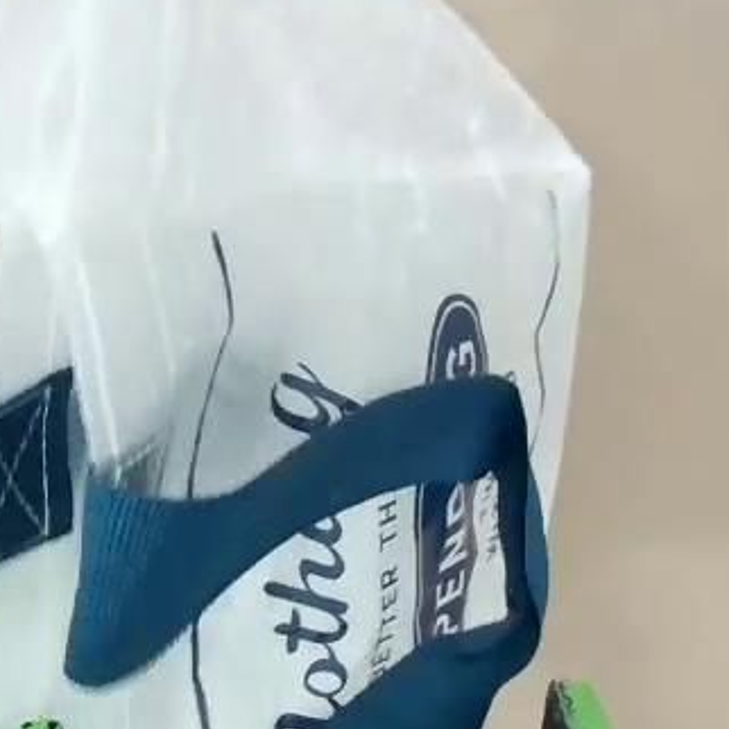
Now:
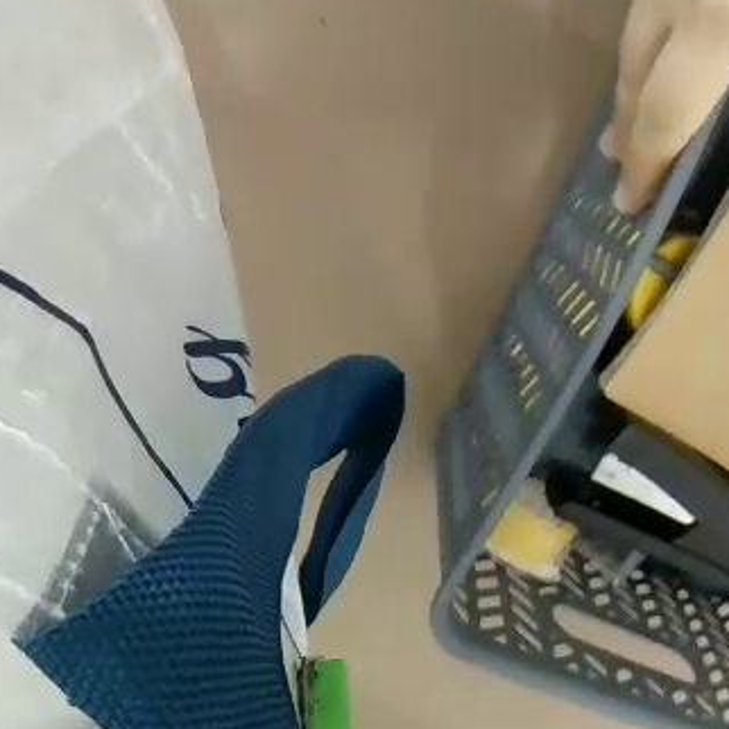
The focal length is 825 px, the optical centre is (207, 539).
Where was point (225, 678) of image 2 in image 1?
on the gripper
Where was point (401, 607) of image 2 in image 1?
out of view
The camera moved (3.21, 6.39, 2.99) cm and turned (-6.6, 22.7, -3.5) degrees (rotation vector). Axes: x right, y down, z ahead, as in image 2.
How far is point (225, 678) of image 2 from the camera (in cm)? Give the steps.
Same point in image 1: it moves with the camera, so can't triangulate
Depth by eye ≈ 9.6 cm
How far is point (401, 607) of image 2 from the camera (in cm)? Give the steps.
Same point in image 1: out of view, so can't triangulate
Depth by eye ≈ 43.5 cm
